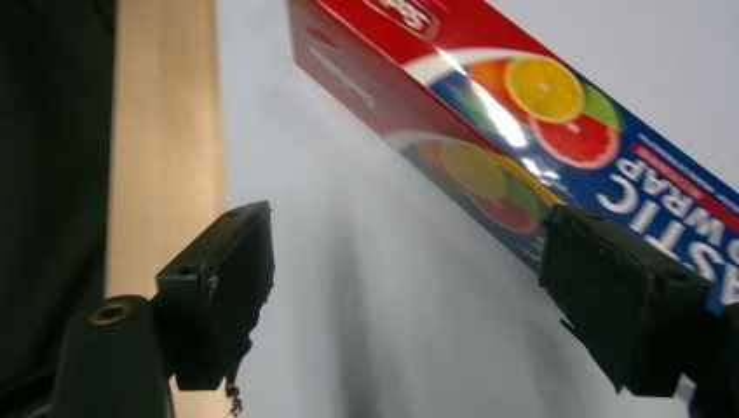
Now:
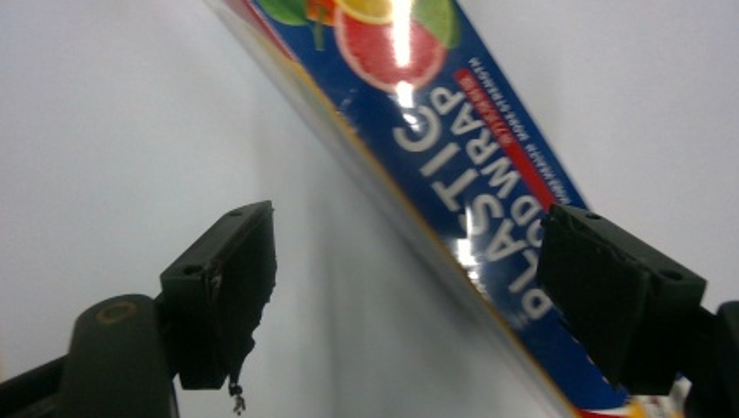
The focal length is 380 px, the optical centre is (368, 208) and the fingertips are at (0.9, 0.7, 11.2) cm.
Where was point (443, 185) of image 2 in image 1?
[655, 238]
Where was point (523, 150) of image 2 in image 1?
[715, 200]
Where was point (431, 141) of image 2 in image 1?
[631, 202]
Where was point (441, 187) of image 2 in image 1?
[653, 240]
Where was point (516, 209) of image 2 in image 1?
[734, 254]
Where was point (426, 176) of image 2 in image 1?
[639, 232]
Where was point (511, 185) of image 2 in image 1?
[719, 232]
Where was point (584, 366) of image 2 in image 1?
out of view
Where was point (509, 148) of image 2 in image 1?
[703, 200]
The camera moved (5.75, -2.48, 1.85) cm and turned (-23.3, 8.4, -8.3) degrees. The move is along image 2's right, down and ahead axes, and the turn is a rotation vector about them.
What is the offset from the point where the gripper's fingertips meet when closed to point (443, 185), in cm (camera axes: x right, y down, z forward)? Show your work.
Same point in image 1: (655, 238)
Lens distortion: small
Without the rotation = (655, 238) rotated by (23.3, -8.4, 8.3) degrees = (586, 120)
Parallax in x = 586 − 443 = 143 px
Pixels from centre = 586 − 368 = 218 px
Depth = (focal length × move right − pixels from centre × move ahead) ÷ parallax = (380 × 5.75 − 218 × 1.85) ÷ 143 = (2185 − 403.3) ÷ 143 = 1781.7 ÷ 143 = 12.5 cm
Right of the camera = (x − centre x) × depth ÷ focal length = (443 − 368) × 12.5 ÷ 380 = 2.5 cm
Down from the camera = (y − centre y) × depth ÷ focal length = (185 − 208) × 12.5 ÷ 380 = -0.8 cm
Offset = (right, down, depth) − fingertips = (2.5, -0.8, 12.5) − (0.9, 0.7, 11.2) = (1.6, -1.5, 1.3) cm
Between the fingers? no
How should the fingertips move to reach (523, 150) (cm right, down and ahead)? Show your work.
Same point in image 1: (715, 200)
Lens distortion: small
Without the rotation = (715, 200) rotated by (23.3, -8.4, 8.3) degrees = (651, 92)
Parallax in x = 651 − 523 = 128 px
Pixels from centre = 651 − 368 = 283 px
Depth = (focal length × move right − pixels from centre × move ahead) ÷ parallax = (380 × 5.75 − 283 × 1.85) ÷ 128 = (2185 − 523.55) ÷ 128 = 1661.45 ÷ 128 = 13.0 cm
Right of the camera = (x − centre x) × depth ÷ focal length = (523 − 368) × 13.0 ÷ 380 = 5.3 cm
Down from the camera = (y − centre y) × depth ÷ focal length = (150 − 208) × 13.0 ÷ 380 = -2.0 cm
Offset = (right, down, depth) − fingertips = (5.3, -2.0, 13.0) − (0.9, 0.7, 11.2) = (4.4, -2.7, 1.8) cm
Between the fingers? no
